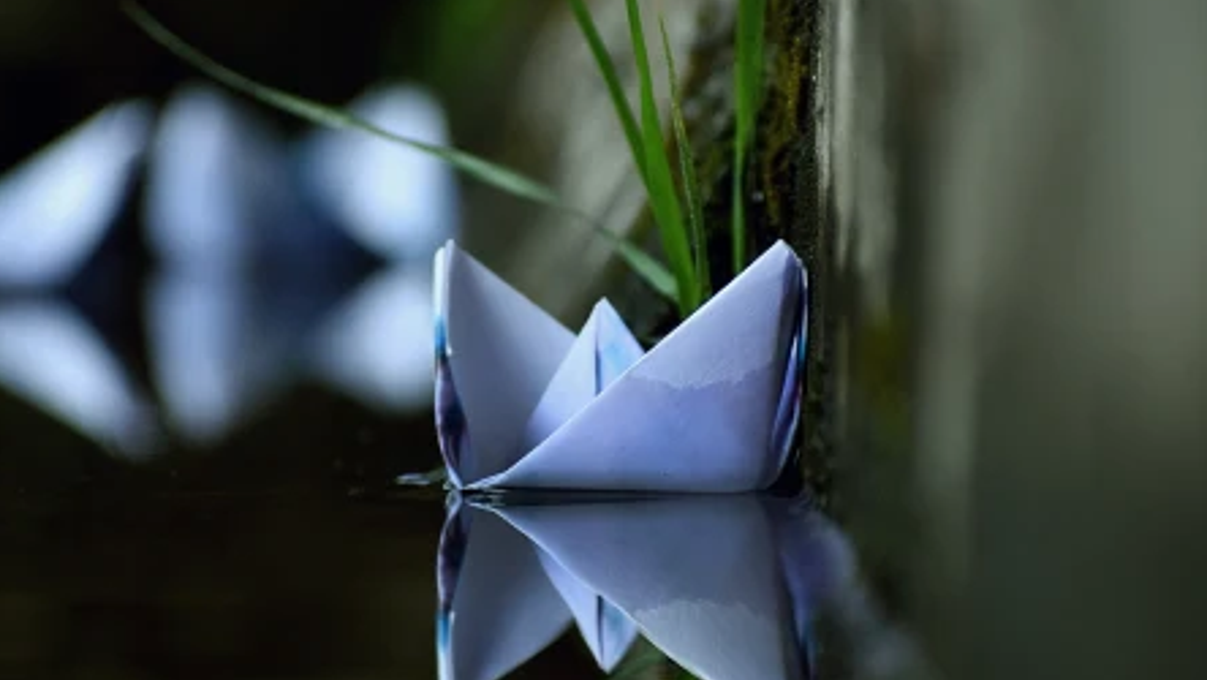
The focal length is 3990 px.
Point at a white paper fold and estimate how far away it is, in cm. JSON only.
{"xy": [618, 387], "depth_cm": 100.1}
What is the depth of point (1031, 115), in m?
0.71
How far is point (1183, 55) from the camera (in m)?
0.67
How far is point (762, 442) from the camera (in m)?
1.03
